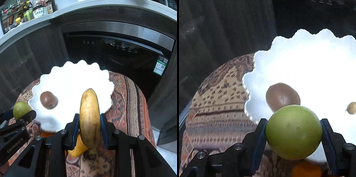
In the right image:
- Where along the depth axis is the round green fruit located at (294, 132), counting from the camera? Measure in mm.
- About 87 millimetres.
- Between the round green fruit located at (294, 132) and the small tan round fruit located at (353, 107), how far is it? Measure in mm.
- About 173 millimetres.
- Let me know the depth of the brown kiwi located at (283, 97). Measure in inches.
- About 8 inches.
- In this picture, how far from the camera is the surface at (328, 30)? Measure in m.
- About 0.27 metres.
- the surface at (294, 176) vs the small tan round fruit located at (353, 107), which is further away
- The small tan round fruit located at (353, 107).
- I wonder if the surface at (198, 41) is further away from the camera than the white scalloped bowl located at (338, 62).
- Yes.
